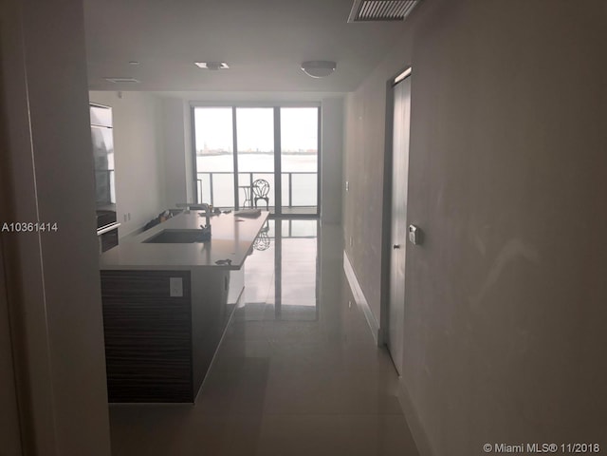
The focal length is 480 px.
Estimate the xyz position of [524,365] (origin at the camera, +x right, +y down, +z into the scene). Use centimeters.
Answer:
(62, 38, 133)

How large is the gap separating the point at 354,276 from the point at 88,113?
16.0 feet

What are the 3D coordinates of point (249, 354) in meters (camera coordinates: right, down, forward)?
(-0.40, 0.95, 3.60)

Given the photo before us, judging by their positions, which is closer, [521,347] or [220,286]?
[521,347]

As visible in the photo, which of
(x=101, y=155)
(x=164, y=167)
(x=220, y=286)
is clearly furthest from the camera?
(x=164, y=167)

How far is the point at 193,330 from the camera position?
2924 millimetres

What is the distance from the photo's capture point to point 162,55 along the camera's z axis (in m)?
3.51

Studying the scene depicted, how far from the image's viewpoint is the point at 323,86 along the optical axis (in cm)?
534

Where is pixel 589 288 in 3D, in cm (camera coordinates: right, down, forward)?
(61, 13, 102)

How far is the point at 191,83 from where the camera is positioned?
5.01 meters

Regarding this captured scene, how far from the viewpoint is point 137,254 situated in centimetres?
315

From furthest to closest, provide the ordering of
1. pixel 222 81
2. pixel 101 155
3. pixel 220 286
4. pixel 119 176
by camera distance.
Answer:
1. pixel 119 176
2. pixel 101 155
3. pixel 222 81
4. pixel 220 286

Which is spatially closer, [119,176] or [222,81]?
[222,81]

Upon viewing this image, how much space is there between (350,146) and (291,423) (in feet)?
15.3

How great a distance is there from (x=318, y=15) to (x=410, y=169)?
0.97 m

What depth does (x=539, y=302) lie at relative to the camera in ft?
4.10

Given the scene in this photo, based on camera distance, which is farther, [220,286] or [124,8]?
[220,286]

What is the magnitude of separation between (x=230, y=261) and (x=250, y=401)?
0.86 m

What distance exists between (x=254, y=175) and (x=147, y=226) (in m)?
3.18

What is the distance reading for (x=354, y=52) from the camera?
11.1ft

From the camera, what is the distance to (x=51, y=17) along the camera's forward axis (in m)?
0.82

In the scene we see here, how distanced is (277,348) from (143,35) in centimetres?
237

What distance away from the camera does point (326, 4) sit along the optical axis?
2.27m
